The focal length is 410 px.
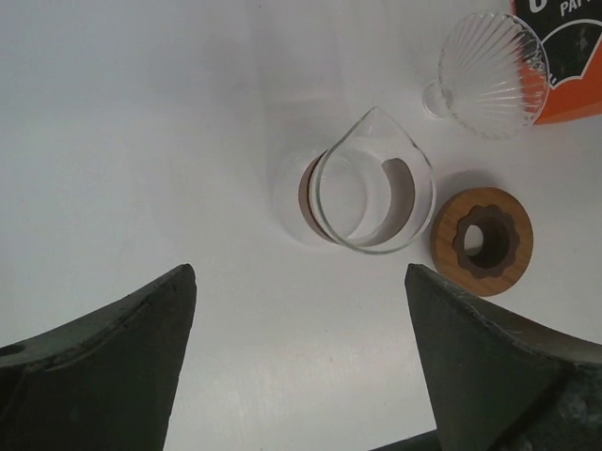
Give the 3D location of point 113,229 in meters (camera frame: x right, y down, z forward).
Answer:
(-0.152, 0.003, 0.327)

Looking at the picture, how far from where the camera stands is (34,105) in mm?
314

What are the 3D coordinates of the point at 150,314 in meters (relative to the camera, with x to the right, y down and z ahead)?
(-0.039, 0.023, 0.106)

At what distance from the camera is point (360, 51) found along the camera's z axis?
36.4cm

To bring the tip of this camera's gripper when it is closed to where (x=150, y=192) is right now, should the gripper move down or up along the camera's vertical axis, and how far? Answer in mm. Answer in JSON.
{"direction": "up", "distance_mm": 46}

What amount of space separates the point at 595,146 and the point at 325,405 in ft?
1.243

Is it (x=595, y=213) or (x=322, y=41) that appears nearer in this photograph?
(x=322, y=41)

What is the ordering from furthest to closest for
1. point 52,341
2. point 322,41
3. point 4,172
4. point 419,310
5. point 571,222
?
1. point 571,222
2. point 322,41
3. point 4,172
4. point 419,310
5. point 52,341

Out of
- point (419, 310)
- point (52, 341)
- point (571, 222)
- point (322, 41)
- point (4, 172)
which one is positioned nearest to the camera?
point (52, 341)

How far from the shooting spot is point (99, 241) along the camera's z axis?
32.5cm

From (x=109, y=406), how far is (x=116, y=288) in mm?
268

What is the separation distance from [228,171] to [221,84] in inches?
2.90

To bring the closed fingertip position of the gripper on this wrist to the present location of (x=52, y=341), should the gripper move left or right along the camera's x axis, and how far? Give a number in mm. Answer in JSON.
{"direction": "left", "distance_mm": 50}

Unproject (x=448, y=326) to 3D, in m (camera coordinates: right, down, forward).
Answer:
(0.039, 0.027, 0.108)

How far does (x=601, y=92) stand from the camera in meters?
0.319

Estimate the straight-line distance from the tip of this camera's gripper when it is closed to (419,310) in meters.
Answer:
0.043

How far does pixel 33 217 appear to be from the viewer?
0.316m

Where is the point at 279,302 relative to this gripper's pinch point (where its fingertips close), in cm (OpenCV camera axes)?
(-1.8, 4.9, 20.5)

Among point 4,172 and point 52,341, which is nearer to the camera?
point 52,341

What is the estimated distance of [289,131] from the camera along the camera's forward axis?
353mm

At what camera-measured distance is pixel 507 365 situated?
0.250 feet

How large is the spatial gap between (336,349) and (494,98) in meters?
0.282

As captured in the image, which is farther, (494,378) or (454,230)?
(454,230)

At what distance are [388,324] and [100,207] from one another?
0.270 metres

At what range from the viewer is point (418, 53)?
37.4 cm

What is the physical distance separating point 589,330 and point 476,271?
172mm

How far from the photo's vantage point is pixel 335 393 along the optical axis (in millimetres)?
367
